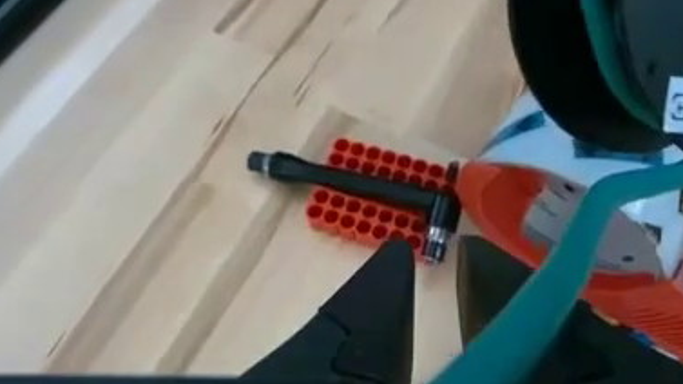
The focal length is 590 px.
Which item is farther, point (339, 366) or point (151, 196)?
point (151, 196)

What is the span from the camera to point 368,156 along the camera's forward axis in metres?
0.29

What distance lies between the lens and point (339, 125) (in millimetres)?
311

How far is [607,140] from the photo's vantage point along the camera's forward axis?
0.12 metres

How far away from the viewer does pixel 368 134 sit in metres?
0.31

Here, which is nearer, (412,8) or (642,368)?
(642,368)

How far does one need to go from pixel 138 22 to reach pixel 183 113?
0.245 feet

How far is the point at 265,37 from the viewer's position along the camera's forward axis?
0.34 metres

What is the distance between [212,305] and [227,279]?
13 millimetres

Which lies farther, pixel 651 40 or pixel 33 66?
pixel 33 66

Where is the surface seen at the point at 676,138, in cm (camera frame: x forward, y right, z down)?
(9.4, 5.6, -0.9)

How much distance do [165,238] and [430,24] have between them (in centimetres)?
18.8

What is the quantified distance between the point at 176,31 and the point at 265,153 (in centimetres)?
11.1

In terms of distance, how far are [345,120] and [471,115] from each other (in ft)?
0.22

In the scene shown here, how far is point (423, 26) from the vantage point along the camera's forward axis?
13.21 inches

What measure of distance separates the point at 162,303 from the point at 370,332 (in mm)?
229

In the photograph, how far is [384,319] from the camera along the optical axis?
72mm

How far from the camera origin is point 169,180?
0.30 metres

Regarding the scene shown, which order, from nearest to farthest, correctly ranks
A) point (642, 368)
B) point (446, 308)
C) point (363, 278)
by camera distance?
1. point (642, 368)
2. point (363, 278)
3. point (446, 308)

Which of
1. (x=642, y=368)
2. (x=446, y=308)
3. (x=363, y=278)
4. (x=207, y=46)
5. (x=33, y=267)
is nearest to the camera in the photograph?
(x=642, y=368)

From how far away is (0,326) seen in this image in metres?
0.28

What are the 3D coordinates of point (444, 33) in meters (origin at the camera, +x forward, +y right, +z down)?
(0.332, 0.060, -0.092)

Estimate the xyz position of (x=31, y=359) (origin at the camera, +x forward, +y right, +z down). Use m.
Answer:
(0.272, -0.138, 0.075)
